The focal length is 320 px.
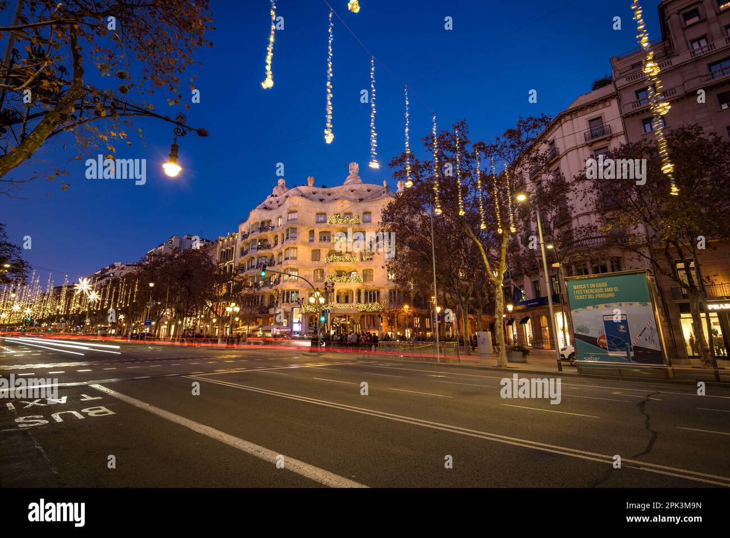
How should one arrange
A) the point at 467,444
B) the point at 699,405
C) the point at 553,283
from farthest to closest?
the point at 553,283 > the point at 699,405 > the point at 467,444

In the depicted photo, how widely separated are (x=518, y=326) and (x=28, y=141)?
144 feet

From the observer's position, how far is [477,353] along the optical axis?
29.8 meters

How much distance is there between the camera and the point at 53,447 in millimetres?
4852

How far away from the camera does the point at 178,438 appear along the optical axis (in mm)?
5195

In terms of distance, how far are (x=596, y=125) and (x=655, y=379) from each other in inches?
1007

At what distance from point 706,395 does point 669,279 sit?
1953 cm

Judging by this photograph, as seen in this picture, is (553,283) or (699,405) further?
(553,283)

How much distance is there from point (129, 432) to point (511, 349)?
22259 mm

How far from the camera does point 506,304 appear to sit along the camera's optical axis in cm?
3628

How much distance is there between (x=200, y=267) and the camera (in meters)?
46.8

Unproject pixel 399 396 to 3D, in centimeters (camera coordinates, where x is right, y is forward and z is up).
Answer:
(97, 898, -357)

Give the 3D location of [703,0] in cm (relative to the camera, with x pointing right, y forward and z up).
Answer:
(2623, 2484, 2078)

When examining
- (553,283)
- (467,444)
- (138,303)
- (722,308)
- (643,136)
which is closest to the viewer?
(467,444)

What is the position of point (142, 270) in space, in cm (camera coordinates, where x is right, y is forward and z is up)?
(-3857, 5559, -19)

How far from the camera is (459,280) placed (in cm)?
3188

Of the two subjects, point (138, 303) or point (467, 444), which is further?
point (138, 303)

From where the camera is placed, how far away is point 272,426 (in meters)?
5.91

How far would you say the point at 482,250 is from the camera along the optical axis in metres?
18.2

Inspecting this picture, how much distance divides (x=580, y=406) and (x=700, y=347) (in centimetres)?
1545

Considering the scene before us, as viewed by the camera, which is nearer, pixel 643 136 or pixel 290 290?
pixel 643 136

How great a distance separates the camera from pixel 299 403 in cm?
783
